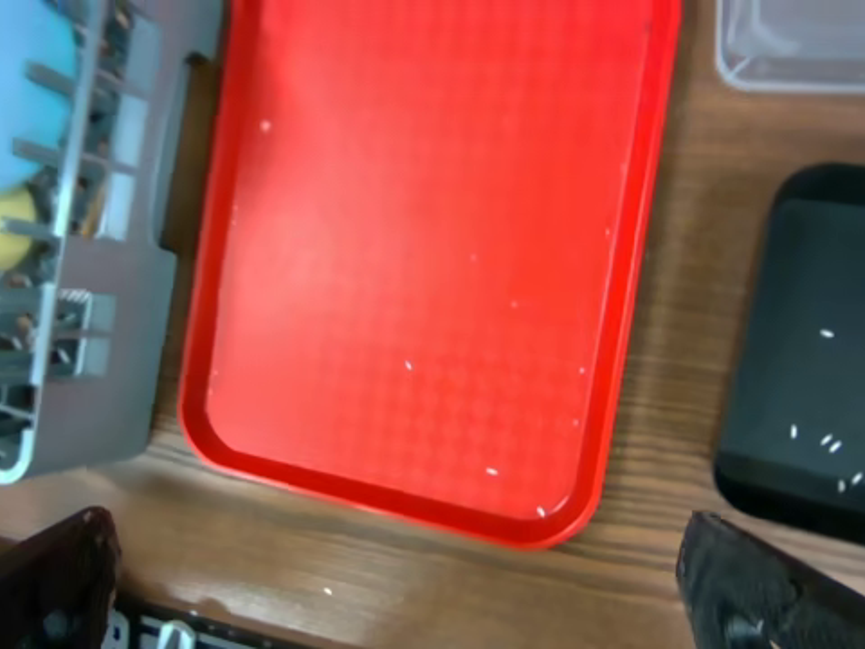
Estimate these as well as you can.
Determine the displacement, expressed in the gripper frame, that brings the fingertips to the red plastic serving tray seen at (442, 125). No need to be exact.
3 cm right; 3 cm up; 34 cm forward.

